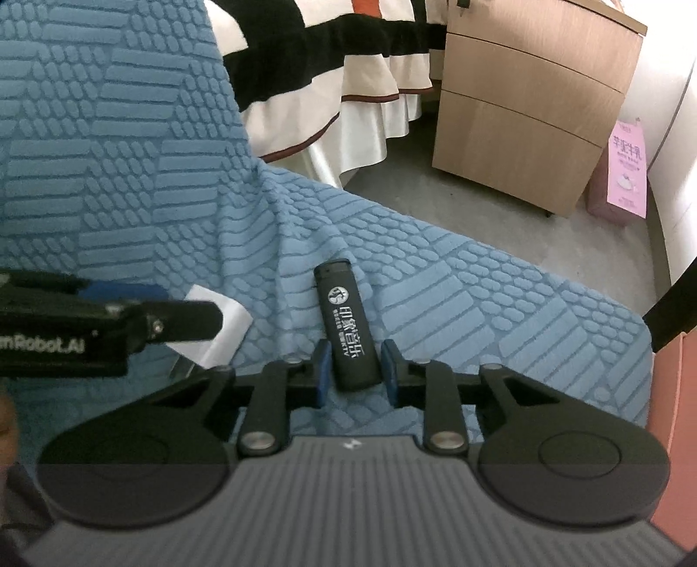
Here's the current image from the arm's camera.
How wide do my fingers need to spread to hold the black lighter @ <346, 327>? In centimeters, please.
2.4 cm
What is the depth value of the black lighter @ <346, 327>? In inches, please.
7.0 in
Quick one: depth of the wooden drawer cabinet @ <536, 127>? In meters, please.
0.596 m
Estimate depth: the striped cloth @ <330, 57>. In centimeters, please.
36.8 cm
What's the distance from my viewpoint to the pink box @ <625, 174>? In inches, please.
26.0 in
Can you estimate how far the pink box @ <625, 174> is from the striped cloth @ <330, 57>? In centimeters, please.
86.7 cm
